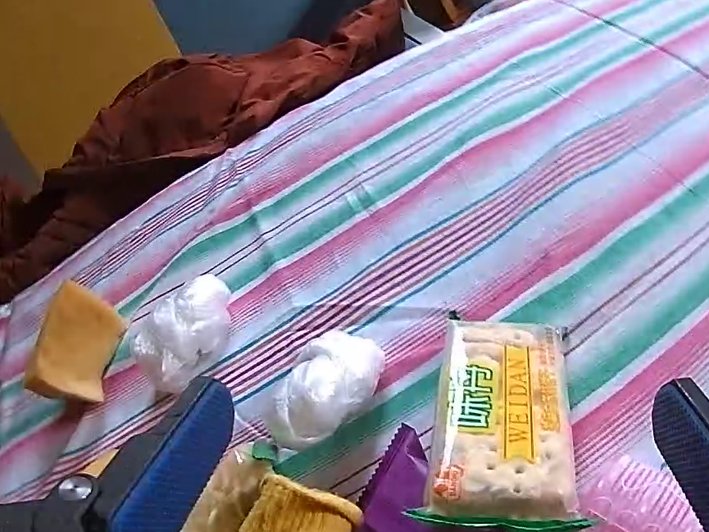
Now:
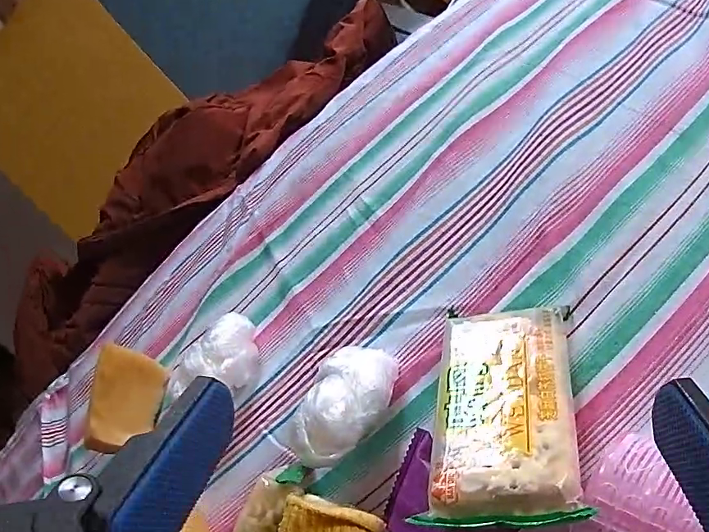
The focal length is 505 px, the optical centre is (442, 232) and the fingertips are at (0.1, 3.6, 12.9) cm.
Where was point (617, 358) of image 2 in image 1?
[609, 384]
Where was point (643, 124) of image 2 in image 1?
[655, 172]
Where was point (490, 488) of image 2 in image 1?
[493, 489]
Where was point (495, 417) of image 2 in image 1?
[499, 422]
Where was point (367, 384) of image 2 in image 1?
[356, 372]
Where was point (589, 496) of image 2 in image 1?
[585, 508]
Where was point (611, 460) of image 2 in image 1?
[610, 476]
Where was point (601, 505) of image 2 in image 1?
[595, 518]
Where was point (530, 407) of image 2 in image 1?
[533, 416]
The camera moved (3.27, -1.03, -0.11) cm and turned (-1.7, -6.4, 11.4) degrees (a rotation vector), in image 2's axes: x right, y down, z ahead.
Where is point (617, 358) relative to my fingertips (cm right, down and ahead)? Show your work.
Same point in image 1: (609, 384)
Lens distortion: large, but it has little effect on this depth
Corrected for the turn = (609, 384) rotated by (1.7, 6.4, -11.4) degrees = (699, 332)
Parallax in x = 699 − 617 = 82 px
Pixels from centre = 699 − 442 = 257 px
Depth = (focal length × move right − pixels from centre × move ahead) / parallax = (505 × 3.27 − 257 × (-0.11)) / 82 = (1651.35 − (-28.27)) / 82 = 1679.62 / 82 = 20.5 cm
Right of the camera ≈ 7.6 cm
Down from the camera ≈ 5.5 cm
From the fingertips = (right, down, depth) − fingertips = (7.6, 5.5, 20.5) − (0.1, 3.6, 12.9) = (7.5, 1.9, 7.6) cm
Is that point where the fingertips would close? no
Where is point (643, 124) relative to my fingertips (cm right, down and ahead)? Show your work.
Same point in image 1: (655, 172)
Lens distortion: large, but it has little effect on this depth
Corrected for the turn = (655, 172) rotated by (1.7, 6.4, -11.4) degrees = (707, 104)
Parallax in x = 707 − 643 = 64 px
Pixels from centre = 707 − 442 = 265 px
Depth = (focal length × move right − pixels from centre × move ahead) / parallax = (505 × 3.27 − 265 × (-0.11)) / 64 = (1651.35 − (-29.15)) / 64 = 1680.5 / 64 = 26.3 cm
Right of the camera ≈ 11.2 cm
Down from the camera ≈ -6.1 cm
From the fingertips = (right, down, depth) − fingertips = (11.2, -6.1, 26.3) − (0.1, 3.6, 12.9) = (11.1, -9.7, 13.4) cm
Is that point where the fingertips would close? no
